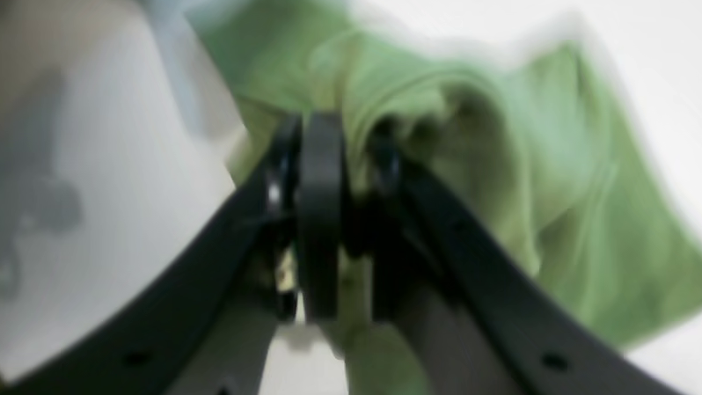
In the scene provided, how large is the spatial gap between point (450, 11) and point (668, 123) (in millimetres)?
170

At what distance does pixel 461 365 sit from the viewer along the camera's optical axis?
0.07 meters

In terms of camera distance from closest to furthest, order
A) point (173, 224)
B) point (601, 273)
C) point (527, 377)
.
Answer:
point (527, 377) → point (601, 273) → point (173, 224)

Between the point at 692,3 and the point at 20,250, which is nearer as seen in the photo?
the point at 692,3

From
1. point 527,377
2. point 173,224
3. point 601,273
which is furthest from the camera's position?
point 173,224

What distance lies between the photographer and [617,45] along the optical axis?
0.33m

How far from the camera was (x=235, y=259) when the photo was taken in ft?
0.25

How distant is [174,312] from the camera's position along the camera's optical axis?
0.07m

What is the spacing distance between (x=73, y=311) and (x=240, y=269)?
1.512 feet

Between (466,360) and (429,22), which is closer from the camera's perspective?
(466,360)

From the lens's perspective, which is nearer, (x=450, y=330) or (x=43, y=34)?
(x=450, y=330)

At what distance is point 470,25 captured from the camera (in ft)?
1.19

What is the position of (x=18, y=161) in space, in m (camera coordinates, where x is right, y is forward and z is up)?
(-0.353, 0.503, 0.038)

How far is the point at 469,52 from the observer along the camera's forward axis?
0.36 m

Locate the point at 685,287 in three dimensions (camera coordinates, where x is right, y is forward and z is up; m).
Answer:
(0.201, 0.292, -0.054)

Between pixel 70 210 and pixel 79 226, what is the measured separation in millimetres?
20

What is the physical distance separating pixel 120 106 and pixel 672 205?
1.530ft

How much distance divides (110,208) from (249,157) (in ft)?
0.51

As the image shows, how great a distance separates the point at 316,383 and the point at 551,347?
33.6 centimetres

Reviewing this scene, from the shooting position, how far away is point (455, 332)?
7.3 cm

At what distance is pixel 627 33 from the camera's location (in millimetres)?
329

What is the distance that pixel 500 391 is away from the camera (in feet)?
0.20

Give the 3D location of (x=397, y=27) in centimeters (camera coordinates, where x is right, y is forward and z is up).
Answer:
(3.7, 38.2, 13.5)
